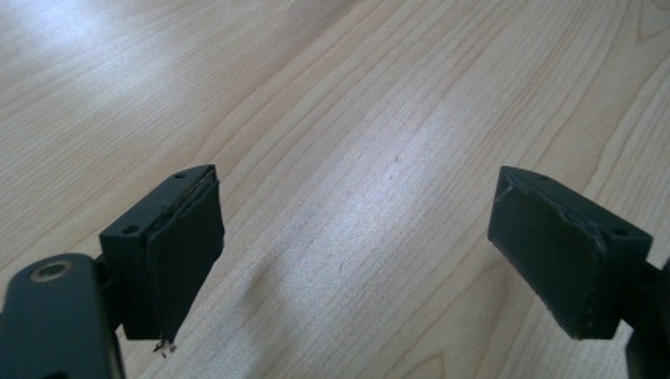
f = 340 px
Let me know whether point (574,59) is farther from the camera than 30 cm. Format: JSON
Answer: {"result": false}
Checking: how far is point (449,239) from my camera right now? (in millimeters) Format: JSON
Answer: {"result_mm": 126}
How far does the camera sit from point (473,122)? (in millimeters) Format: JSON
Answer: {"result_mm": 150}
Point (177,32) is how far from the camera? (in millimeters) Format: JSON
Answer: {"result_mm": 191}
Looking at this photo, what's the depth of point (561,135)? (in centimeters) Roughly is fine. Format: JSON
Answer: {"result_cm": 14}
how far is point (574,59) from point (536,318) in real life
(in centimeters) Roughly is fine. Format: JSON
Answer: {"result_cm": 13}
